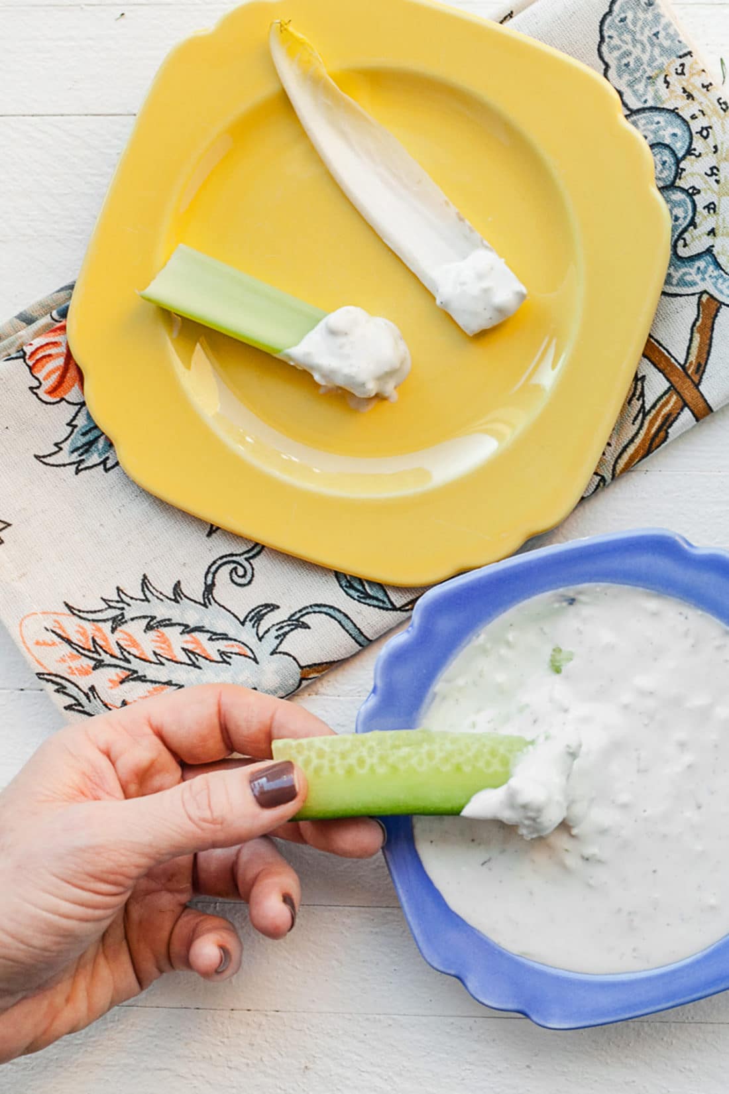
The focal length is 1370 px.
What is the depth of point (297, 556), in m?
0.47
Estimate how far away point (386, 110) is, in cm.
47.6
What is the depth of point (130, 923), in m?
0.47
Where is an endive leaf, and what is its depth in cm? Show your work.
Location: (395, 193)
Endpoints: (269, 37), (501, 319)
Size in pixels = √((501 − 269)² + (319 − 37)²) = 365 px
Physical size ≈ 12.5 cm
Depth = focal length × physical size ÷ size in pixels = 1370 × 12.5 ÷ 365 = 46.9 cm
